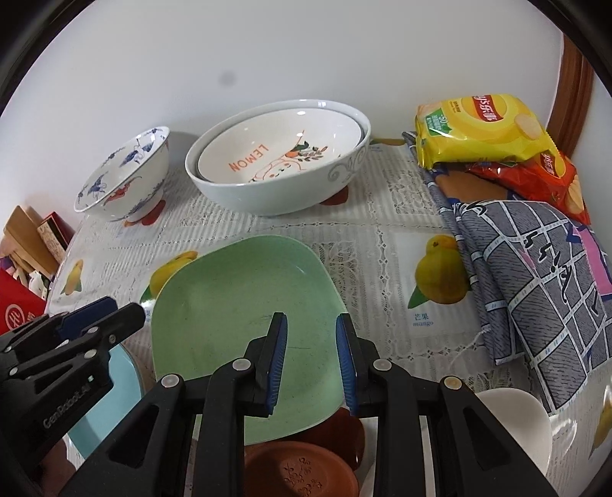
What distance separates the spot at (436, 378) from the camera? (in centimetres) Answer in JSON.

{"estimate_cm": 13.6}

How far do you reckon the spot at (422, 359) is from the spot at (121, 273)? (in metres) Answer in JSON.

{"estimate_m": 0.326}

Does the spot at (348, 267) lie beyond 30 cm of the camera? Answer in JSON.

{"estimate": false}

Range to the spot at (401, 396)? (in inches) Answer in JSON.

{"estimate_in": 2.4}

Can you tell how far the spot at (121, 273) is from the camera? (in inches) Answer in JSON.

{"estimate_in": 8.7}

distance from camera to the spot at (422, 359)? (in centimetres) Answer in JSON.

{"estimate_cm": 14.6}

